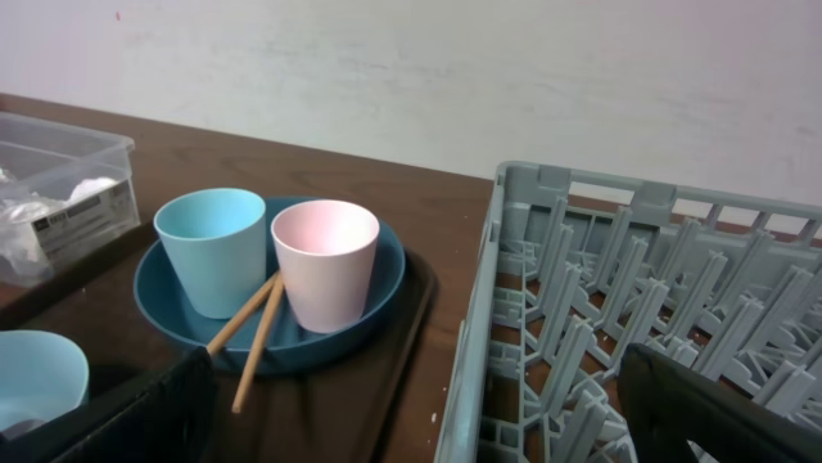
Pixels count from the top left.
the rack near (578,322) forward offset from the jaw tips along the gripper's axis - 111 mm
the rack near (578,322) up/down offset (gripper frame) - down 66 mm
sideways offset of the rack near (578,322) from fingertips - right 91 mm
